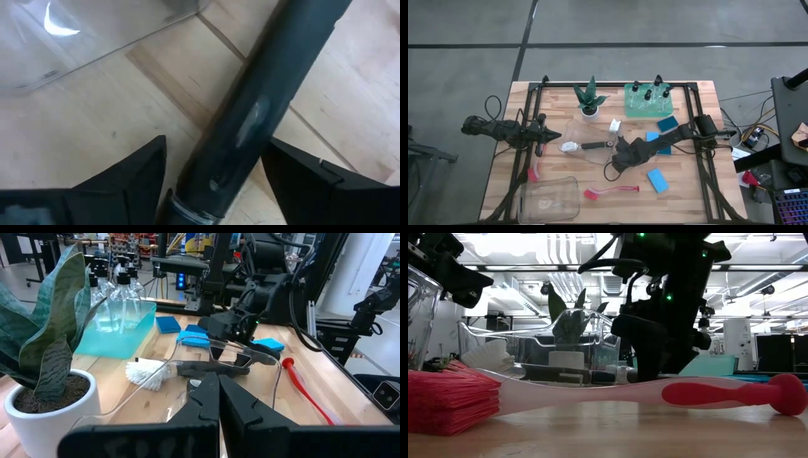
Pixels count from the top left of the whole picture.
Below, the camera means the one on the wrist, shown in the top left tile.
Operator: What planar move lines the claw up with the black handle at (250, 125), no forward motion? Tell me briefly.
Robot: 1.1 cm to the right and 2.1 cm up, roughly.
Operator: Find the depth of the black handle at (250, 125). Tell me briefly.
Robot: 8.4 cm from the camera.
